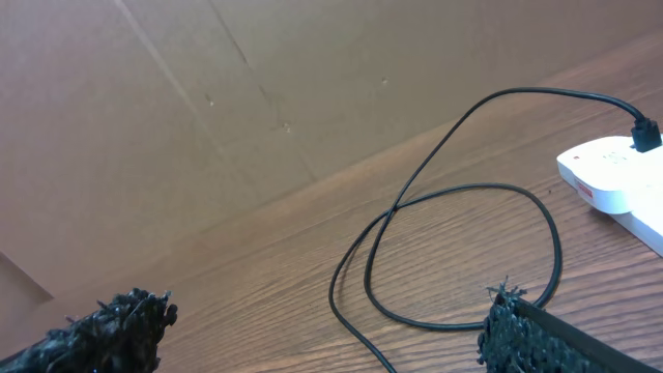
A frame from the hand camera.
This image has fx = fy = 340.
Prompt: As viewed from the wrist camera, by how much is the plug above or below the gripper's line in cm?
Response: 0.7 cm up

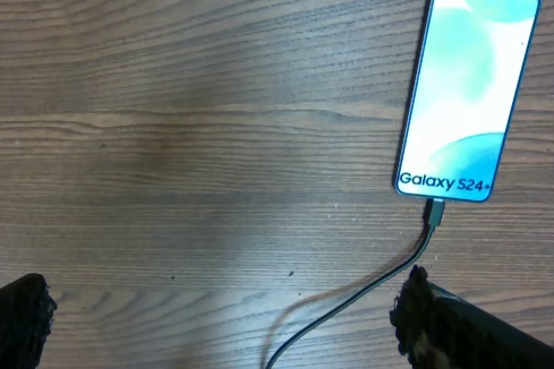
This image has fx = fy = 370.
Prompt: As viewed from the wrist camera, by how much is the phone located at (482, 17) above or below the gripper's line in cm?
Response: 5.3 cm up

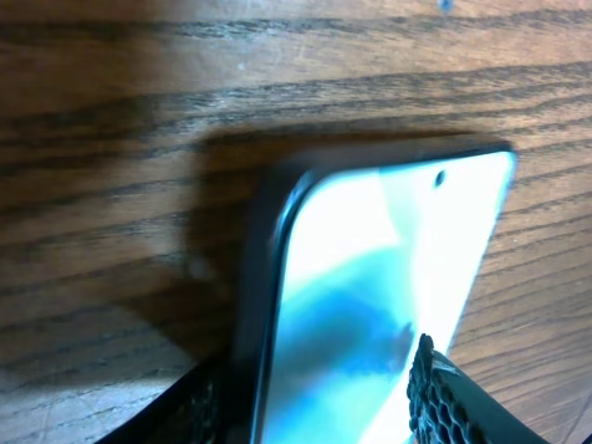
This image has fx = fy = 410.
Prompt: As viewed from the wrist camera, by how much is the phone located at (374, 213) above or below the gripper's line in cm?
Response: 3.7 cm up

